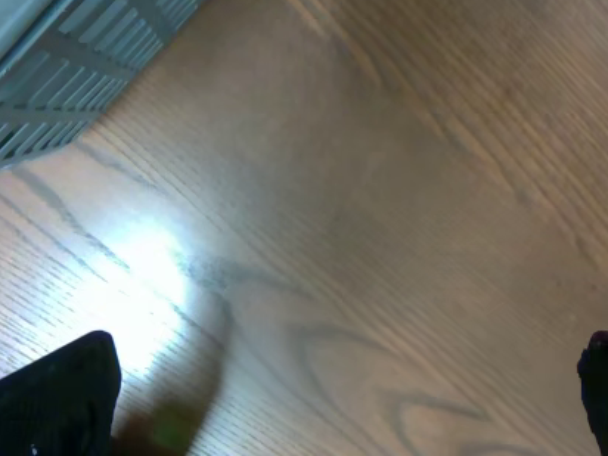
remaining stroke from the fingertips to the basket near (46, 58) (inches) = 4
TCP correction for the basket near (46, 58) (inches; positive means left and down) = (4, -2)
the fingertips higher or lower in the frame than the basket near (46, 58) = lower
